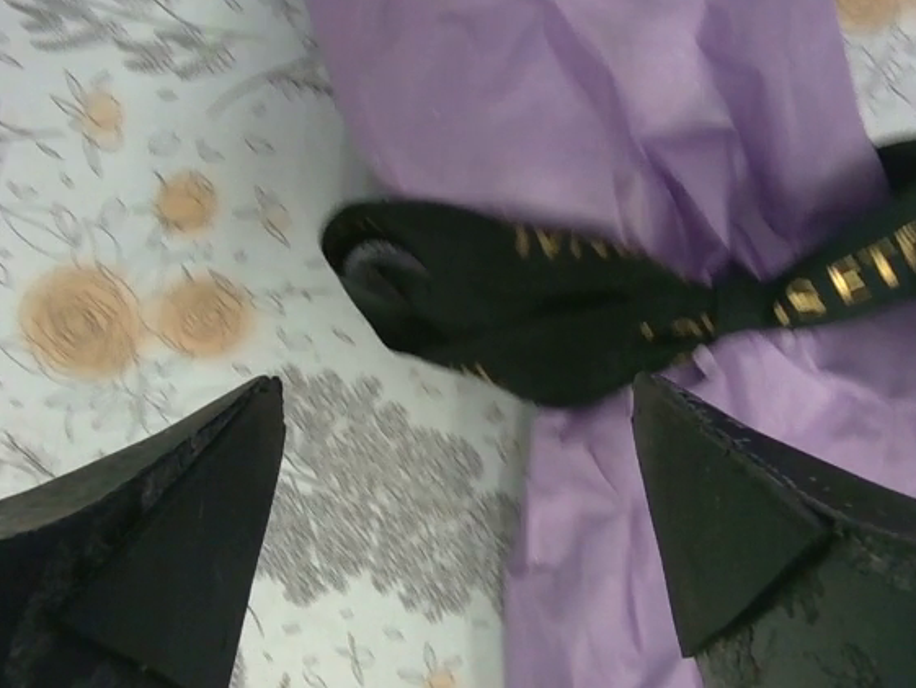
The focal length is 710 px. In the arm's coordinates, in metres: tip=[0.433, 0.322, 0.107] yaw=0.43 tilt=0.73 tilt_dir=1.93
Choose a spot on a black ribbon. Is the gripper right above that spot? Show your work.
Black ribbon: at (611, 290)
Going straight down, the gripper lands at: (445, 336)
Gap right in the picture ≈ 0.042 m
Gap up in the picture ≈ 0.017 m
Picture right, in the arm's axes = (cos(yaw), sin(yaw)) = (cos(0.43), sin(0.43)) = (0.909, 0.417)
Picture up, in the arm's axes = (-sin(yaw), cos(yaw)) = (-0.417, 0.909)
Move = gap right · picture right + gap up · picture up = 0.042 · (0.909, 0.417) + 0.017 · (-0.417, 0.909) = (0.031, 0.033) m
Goal = tip + move = (0.433, 0.322) + (0.031, 0.033) = (0.464, 0.355) m
Distance to move = √(0.031² + 0.033²) = 0.045 m
Lined up (within 0.02 m)? 0.045 ≥ 0.02, so no
